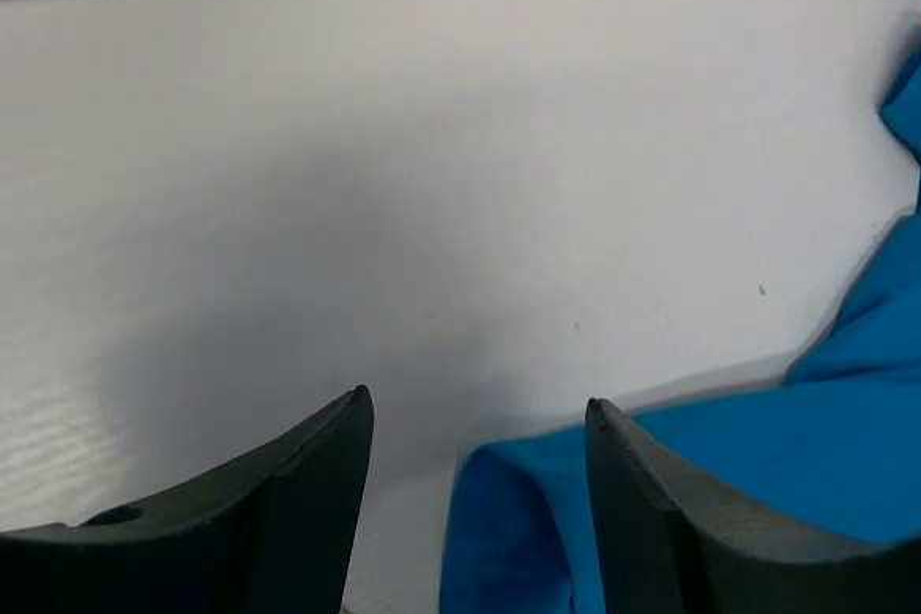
To be in line with the blue cloth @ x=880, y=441, the fingertips should slide 16.7 cm to the right.
The remaining forward travel before the fingers are even with the blue cloth is 5.2 cm.
